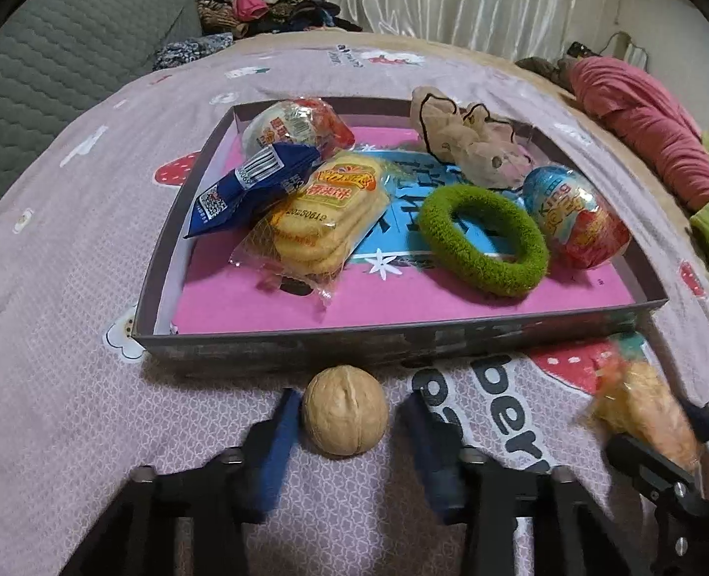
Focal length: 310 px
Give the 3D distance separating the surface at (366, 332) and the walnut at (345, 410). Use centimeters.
~2.8 cm.
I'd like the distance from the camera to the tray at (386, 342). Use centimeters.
~11.2 cm.
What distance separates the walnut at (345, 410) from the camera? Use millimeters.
~99 mm.
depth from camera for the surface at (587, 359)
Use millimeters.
~131 mm.
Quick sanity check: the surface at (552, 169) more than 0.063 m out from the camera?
Yes.
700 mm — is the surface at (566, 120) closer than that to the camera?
Yes.
